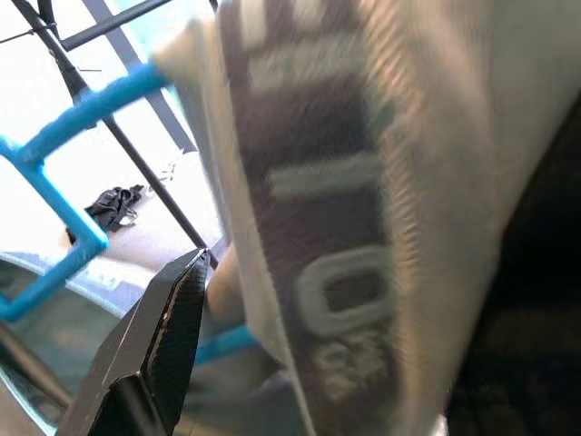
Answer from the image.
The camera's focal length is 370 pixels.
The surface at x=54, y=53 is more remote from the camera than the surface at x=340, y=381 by 45.1 centimeters.
